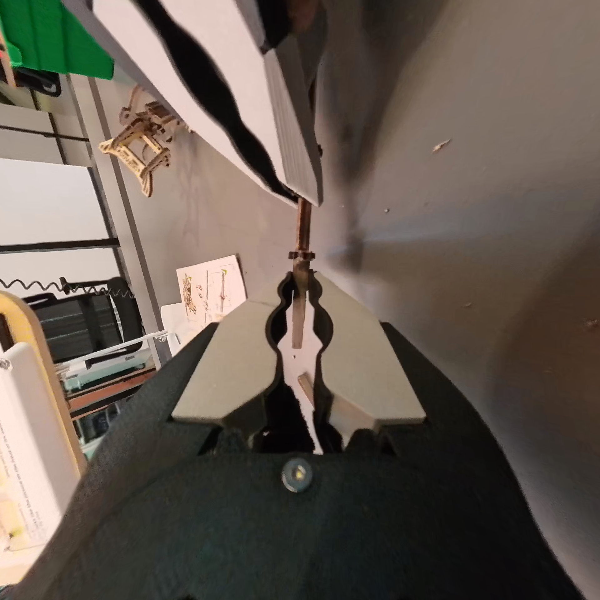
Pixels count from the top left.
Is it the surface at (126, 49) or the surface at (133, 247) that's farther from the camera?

The surface at (133, 247).

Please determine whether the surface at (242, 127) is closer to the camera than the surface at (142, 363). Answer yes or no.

Yes.

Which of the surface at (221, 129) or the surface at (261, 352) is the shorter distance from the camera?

The surface at (261, 352).

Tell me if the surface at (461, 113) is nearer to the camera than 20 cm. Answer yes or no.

Yes.

